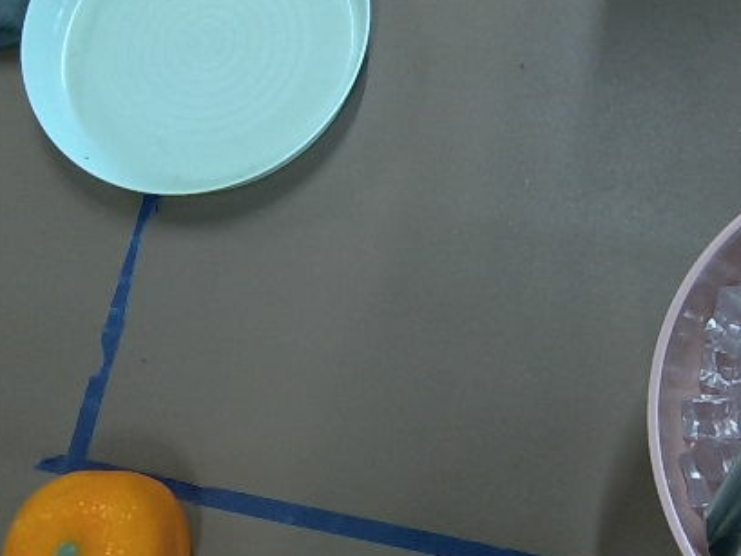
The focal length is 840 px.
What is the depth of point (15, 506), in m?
0.407
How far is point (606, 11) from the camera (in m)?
0.433
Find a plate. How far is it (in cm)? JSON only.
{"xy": [198, 28], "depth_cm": 45.1}
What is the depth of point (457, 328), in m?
0.405
